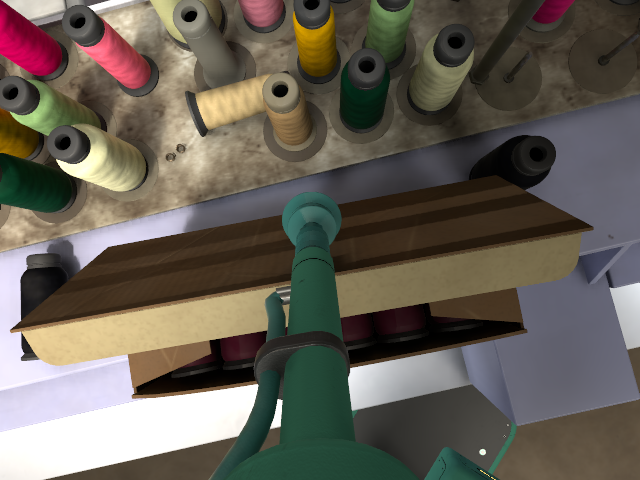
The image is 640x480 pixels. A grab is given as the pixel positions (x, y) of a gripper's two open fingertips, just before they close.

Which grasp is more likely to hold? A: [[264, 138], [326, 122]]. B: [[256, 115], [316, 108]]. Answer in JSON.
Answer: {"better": "B", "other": "slips"}

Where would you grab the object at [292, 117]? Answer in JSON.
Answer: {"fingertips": [[256, 118], [316, 95]]}

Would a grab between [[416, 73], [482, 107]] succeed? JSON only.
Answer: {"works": false, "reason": "slips"}

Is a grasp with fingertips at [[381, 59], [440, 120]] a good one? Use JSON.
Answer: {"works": false, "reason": "misses"}

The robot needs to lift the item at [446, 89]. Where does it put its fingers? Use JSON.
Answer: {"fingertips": [[411, 47], [478, 78]]}

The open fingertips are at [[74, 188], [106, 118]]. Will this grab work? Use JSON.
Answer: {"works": true}

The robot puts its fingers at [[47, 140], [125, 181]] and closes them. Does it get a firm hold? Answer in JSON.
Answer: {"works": true}

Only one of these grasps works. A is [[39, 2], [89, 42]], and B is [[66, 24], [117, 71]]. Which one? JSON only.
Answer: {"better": "B", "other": "finger_hits_object"}

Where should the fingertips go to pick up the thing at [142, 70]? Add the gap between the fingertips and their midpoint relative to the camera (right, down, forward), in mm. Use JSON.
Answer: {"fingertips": [[83, 59], [115, 20]], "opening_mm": 48, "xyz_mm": [-211, -191, 398]}

